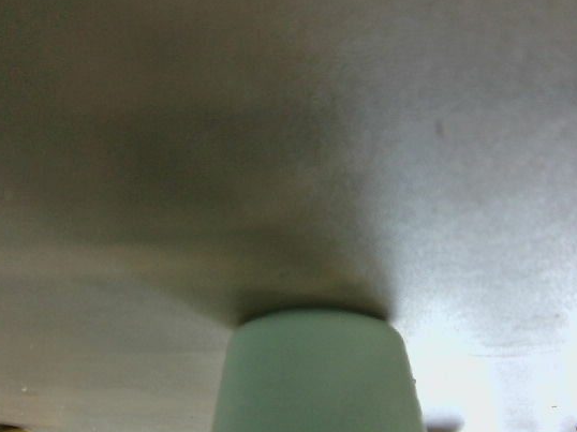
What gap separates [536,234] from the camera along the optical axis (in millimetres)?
104

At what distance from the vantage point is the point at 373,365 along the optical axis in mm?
129

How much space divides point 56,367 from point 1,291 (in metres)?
0.10

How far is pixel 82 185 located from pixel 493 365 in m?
0.18

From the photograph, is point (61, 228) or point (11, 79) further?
point (61, 228)

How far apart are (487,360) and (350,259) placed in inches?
4.61

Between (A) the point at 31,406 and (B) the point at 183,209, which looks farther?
(A) the point at 31,406

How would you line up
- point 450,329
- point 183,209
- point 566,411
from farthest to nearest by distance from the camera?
point 566,411 → point 450,329 → point 183,209

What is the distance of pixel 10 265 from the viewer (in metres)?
0.12

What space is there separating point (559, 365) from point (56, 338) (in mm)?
198

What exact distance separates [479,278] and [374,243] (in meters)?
0.04

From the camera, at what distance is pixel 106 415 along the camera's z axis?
0.35m

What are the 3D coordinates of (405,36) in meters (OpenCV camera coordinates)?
(0.014, -0.021, 0.060)

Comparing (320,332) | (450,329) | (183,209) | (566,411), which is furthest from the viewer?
(566,411)

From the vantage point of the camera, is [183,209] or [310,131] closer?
[310,131]

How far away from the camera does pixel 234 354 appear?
0.467ft

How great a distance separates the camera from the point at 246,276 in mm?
125

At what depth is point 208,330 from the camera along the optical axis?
16.7 centimetres

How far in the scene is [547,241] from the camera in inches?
4.19

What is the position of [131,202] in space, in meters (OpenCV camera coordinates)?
(-0.030, -0.003, 0.093)

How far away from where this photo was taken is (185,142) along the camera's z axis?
0.253ft

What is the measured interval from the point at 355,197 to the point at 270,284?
0.05 m

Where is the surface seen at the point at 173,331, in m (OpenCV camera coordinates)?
(-0.039, 0.039, 0.168)
